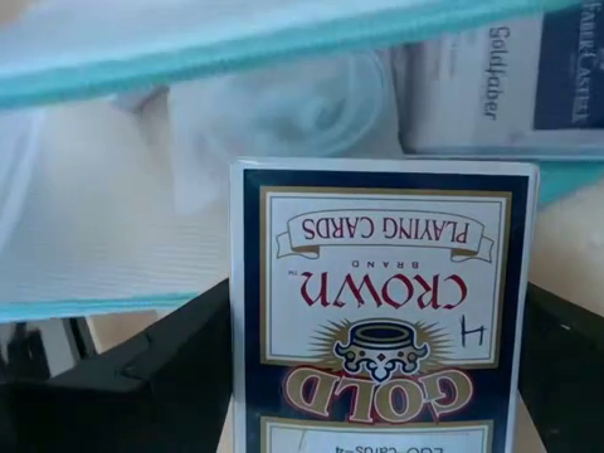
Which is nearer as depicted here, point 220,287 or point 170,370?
point 170,370

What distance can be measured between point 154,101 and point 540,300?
21.4 cm

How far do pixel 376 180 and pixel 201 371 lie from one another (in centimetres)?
5.1

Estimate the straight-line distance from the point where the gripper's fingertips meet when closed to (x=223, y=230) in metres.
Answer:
0.106

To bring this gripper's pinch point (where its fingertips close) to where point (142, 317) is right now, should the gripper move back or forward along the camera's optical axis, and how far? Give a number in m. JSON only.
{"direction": "forward", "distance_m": 0.112}

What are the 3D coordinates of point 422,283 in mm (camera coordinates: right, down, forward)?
(26, 12, 87)

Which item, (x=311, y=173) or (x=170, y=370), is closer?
(x=170, y=370)

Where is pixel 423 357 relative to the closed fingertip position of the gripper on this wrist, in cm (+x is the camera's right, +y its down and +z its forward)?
(0.7, 1.0, -2.1)

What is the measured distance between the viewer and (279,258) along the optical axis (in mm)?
90

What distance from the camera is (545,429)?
7.9 centimetres

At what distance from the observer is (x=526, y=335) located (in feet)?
0.275

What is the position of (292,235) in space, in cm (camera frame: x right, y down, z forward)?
(-0.2, 0.2, 8.9)

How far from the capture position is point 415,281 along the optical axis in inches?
3.42

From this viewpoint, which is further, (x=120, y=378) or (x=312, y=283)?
(x=312, y=283)

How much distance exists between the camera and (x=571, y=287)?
0.122 m

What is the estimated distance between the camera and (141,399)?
5.9cm

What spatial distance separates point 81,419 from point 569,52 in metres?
0.155

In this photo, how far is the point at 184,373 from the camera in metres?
0.071

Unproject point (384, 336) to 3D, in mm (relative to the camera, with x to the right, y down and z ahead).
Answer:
(18, 24, 88)

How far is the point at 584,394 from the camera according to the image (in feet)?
0.222

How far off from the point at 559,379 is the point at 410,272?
3.5 centimetres

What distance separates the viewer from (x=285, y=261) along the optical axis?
0.090m

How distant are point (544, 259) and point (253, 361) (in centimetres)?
9.9

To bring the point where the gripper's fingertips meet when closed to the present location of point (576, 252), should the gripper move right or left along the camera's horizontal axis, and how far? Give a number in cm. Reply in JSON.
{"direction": "right", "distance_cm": 6.8}
